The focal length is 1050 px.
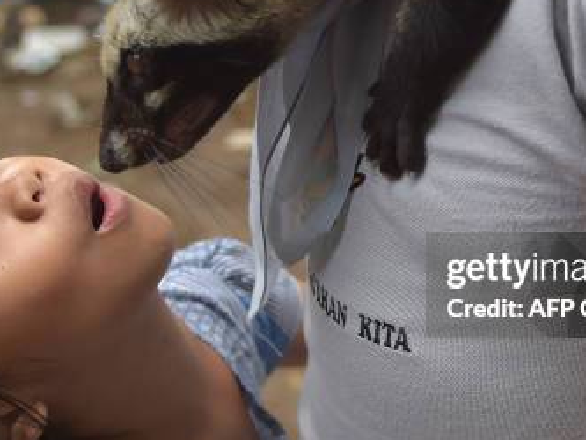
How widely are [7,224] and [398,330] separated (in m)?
0.57

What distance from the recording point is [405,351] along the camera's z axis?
1.18 m

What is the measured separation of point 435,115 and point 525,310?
0.24 metres

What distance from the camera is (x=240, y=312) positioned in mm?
1939

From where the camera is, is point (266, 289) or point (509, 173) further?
point (266, 289)

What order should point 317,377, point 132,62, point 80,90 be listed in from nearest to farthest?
point 317,377 < point 132,62 < point 80,90

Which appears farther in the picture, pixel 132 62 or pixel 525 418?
pixel 132 62

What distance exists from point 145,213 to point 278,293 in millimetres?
456

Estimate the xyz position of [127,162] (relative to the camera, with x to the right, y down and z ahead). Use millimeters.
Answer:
(-293, -102, 1868)

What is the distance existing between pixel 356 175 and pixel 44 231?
1.43ft

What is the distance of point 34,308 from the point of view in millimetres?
1400

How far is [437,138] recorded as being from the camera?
1.15 meters

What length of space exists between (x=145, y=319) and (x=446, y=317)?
56 centimetres

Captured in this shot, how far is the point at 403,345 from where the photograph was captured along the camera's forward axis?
3.89 feet

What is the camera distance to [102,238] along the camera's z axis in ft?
4.72

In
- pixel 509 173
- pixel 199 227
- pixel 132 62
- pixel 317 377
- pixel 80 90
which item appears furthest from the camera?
pixel 80 90

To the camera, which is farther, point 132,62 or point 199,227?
point 199,227

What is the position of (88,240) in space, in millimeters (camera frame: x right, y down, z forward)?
(-274, 27, 1426)

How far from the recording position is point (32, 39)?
8334 millimetres

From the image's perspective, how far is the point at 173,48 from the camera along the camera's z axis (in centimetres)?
178

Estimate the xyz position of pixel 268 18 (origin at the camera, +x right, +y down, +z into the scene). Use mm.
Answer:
(-39, -318, 1645)

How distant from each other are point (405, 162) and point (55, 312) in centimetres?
53

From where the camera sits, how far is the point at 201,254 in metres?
2.05
